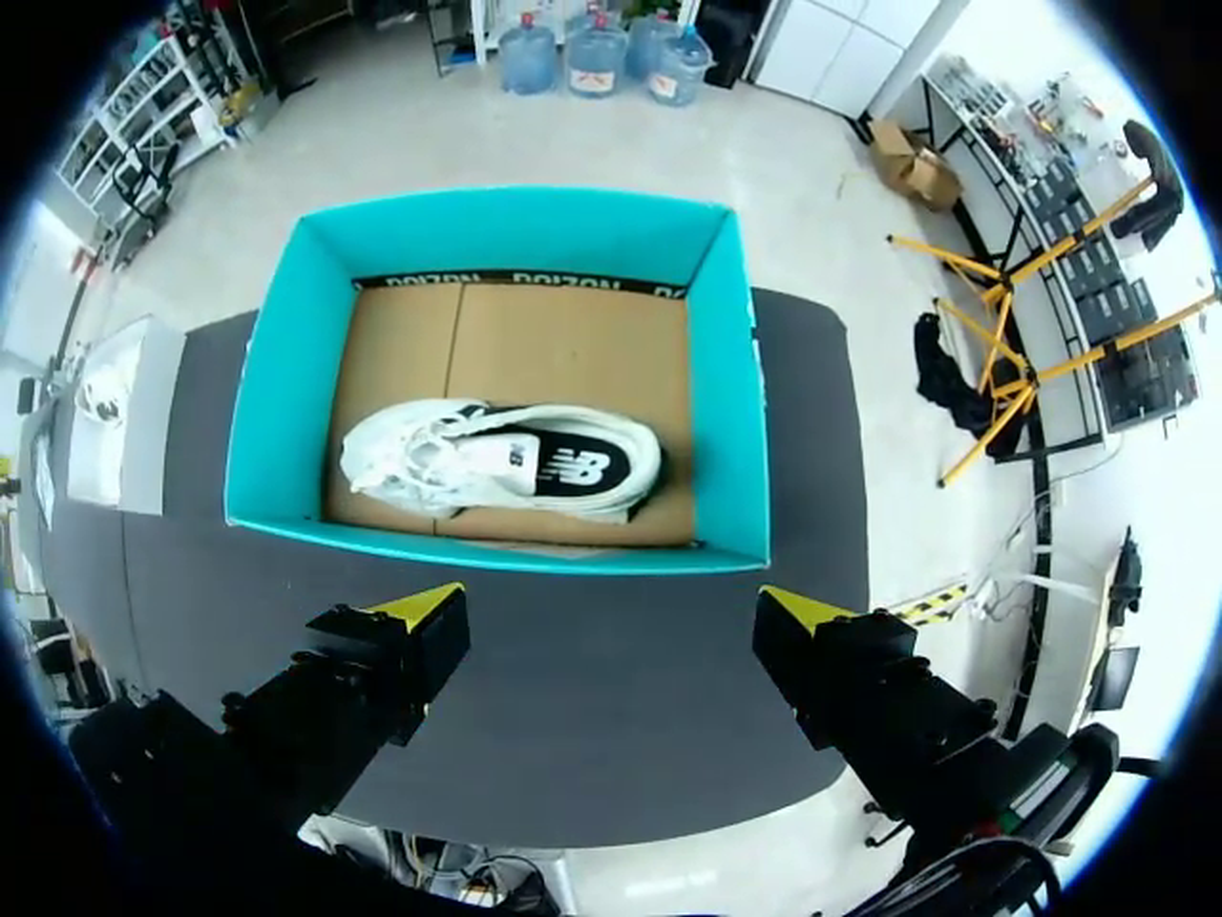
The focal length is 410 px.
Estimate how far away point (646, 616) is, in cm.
37.6
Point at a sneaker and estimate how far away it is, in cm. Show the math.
Pixel: (440, 457)
Endpoints: (499, 505), (502, 408)
Apparent span = √((502 - 499)² + (505 - 408)²) = 97 px
Actual span ≈ 7.4 cm
Distance from the camera = focal length × actual span / apparent span = 410 × 7.4 / 97 = 31.3 cm
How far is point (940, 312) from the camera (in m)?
1.492
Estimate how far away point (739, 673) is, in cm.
37.5
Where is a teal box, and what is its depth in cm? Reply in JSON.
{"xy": [676, 247], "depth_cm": 34.4}
